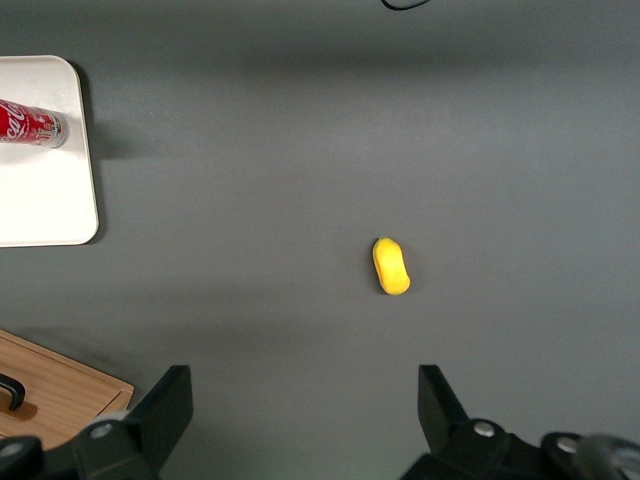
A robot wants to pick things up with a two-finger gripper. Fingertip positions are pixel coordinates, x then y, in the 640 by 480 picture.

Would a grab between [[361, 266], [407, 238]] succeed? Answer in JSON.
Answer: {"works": true}

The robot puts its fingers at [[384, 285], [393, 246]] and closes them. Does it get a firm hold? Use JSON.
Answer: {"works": false, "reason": "too_narrow"}

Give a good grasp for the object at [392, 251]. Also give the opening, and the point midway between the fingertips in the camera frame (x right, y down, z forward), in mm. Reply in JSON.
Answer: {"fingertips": [[369, 271], [407, 259]], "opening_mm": 59, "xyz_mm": [94, 37, 573]}

